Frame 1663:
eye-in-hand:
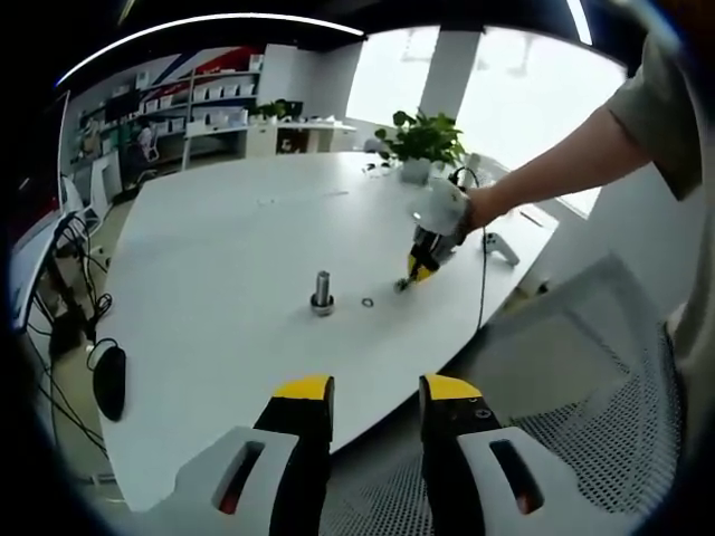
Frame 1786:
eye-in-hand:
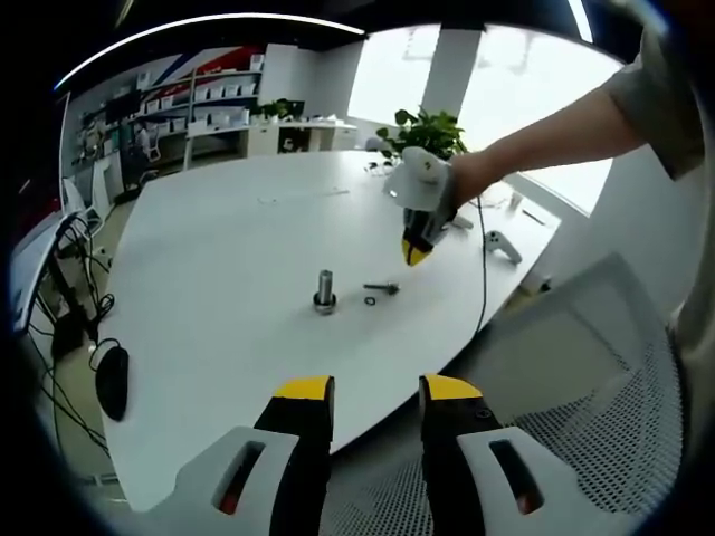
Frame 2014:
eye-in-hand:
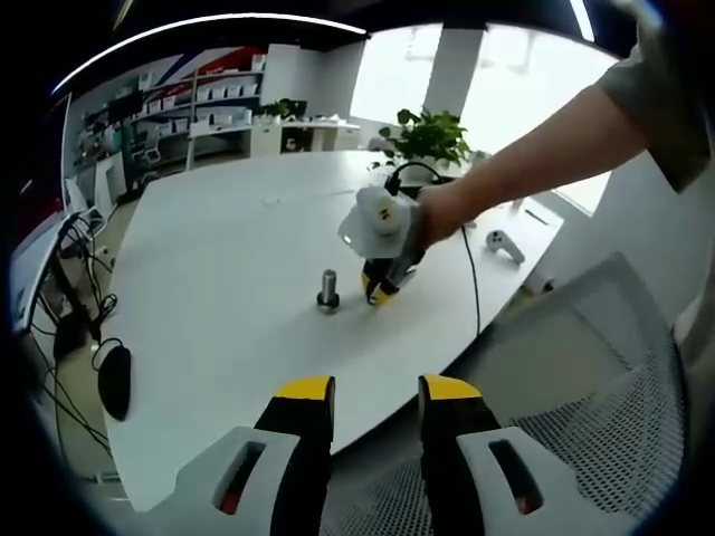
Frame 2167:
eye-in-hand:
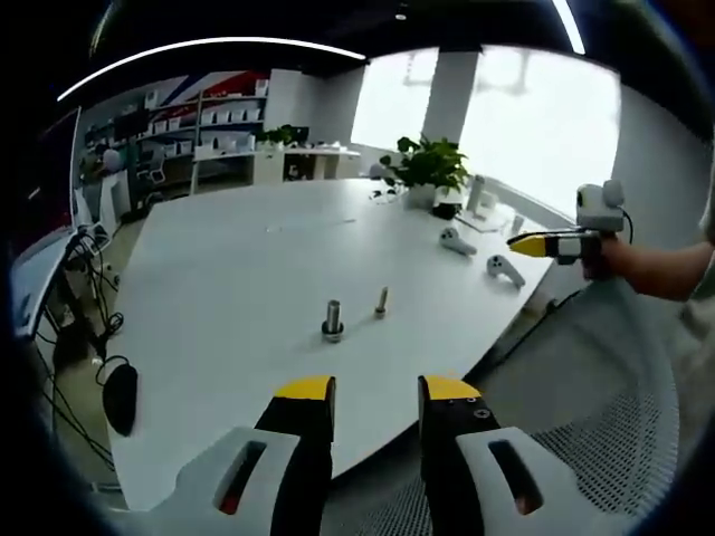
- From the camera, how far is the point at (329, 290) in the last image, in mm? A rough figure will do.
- About 454 millimeters
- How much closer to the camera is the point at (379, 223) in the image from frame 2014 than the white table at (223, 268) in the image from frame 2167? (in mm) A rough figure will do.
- 236 millimeters
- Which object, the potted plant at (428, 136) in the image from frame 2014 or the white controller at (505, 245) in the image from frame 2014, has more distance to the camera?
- The potted plant
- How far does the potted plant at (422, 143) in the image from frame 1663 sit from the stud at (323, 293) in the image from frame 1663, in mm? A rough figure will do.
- About 900 millimeters
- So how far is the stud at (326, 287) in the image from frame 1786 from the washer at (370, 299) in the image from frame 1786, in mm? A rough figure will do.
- About 91 millimeters
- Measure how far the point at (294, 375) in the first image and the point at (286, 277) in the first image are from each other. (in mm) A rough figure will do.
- About 183 millimeters
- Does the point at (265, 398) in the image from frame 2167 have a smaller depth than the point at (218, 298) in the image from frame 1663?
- Yes
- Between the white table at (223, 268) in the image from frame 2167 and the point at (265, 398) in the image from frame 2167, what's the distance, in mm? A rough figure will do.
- About 324 millimeters
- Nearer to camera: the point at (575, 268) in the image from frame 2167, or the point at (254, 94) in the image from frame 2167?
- The point at (575, 268) in the image from frame 2167
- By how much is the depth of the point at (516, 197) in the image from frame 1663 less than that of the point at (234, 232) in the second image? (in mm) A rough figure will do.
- 166 millimeters
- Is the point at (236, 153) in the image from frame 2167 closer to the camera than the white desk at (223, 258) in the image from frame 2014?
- No
